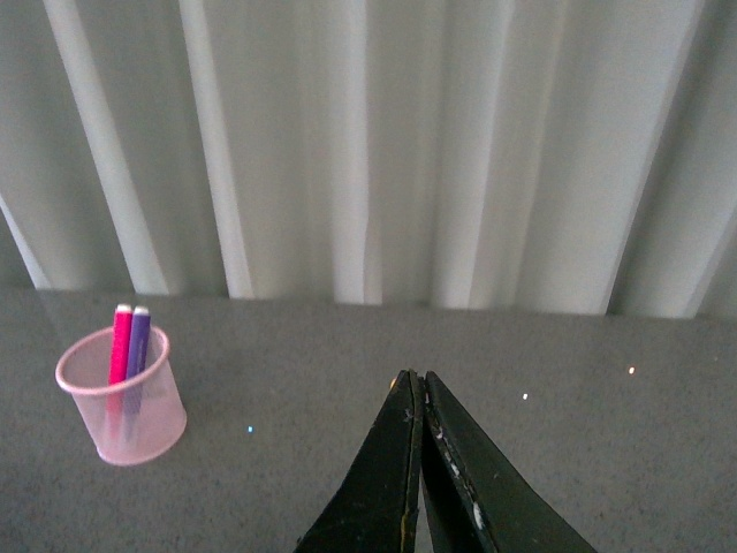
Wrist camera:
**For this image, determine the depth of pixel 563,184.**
55.7 cm

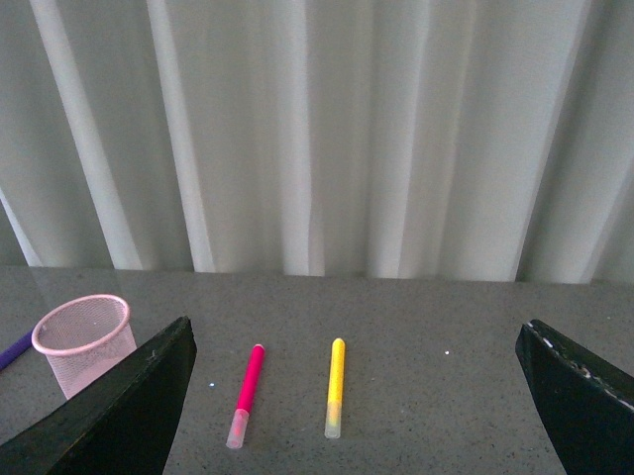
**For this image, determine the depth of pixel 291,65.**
50.2 cm

